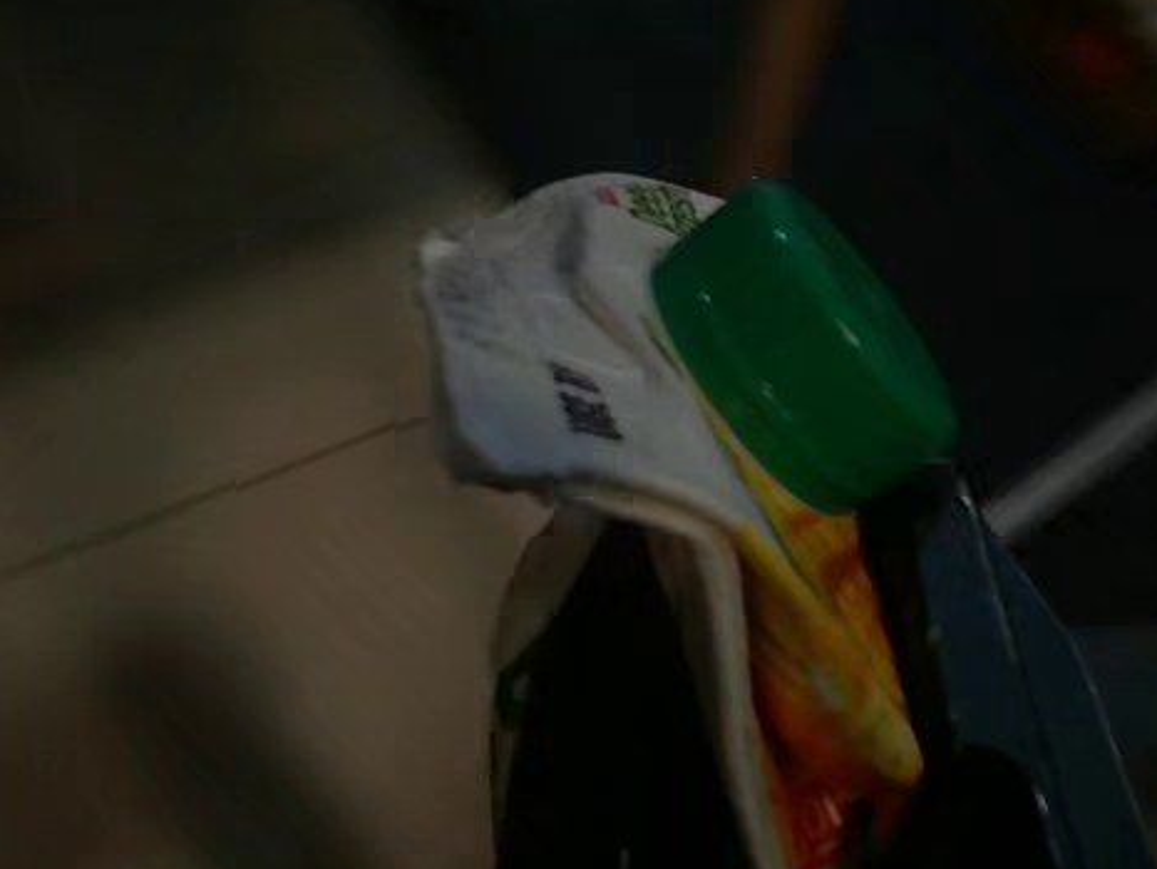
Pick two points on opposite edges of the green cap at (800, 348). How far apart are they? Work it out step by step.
True span ≈ 2.4 cm
Opposite edges: (708, 225), (900, 481)
Span in the image = √((900 - 708)² + (481 - 225)²) = 320 px
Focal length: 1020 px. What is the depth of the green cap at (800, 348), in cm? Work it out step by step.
Depth = focal length · true span / span in the image = 1020 · 2.4 / 320 = 7.7 cm
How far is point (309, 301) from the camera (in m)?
0.90
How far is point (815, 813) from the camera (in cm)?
6.6
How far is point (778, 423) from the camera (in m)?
0.07
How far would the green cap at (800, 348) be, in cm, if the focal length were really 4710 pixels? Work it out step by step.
Depth = focal length · true span / span in the image = 4710 · 2.4 / 320 = 35.3 cm
